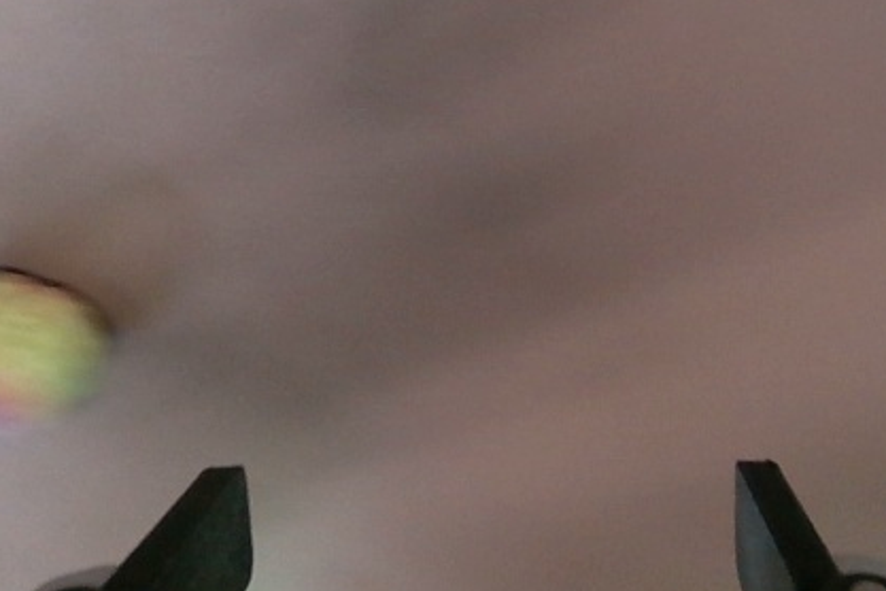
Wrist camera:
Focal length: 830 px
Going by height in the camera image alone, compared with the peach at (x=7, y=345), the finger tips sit lower.
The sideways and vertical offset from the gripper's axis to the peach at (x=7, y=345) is 10.0 in to the left and 2.0 in down.
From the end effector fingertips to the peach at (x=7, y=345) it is 13.8 in.
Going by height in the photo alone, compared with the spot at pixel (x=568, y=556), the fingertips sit higher.
